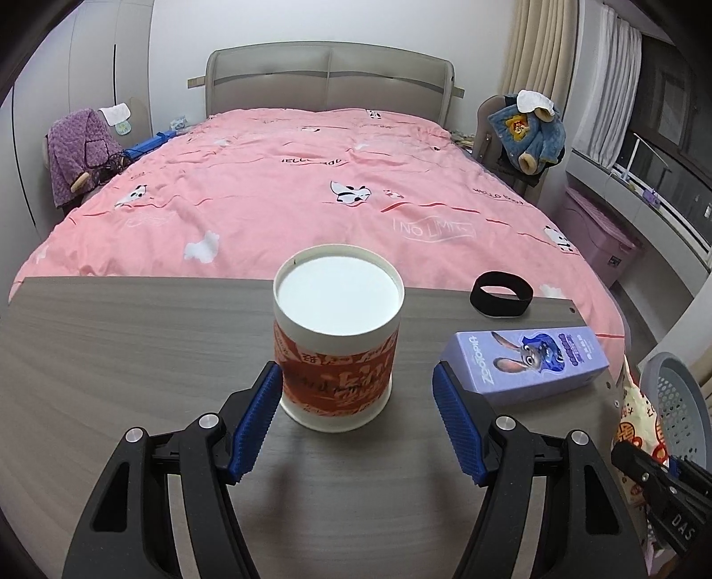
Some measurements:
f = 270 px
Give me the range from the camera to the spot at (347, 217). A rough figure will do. Roughly 44 centimeters from the viewpoint.
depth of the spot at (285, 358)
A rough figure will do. It's 11 centimeters away.
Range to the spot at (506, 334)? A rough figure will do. It's roughly 16 centimeters from the lens.
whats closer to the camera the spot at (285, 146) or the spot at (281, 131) The spot at (285, 146) is closer.
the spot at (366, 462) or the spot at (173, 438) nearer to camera The nearer one is the spot at (173, 438).
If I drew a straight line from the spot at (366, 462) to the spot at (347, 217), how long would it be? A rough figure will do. Best guess: 38 centimeters.
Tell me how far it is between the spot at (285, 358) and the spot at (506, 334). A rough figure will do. Roughly 14 centimeters in a straight line.
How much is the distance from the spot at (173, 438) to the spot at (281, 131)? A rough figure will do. ~121 centimeters
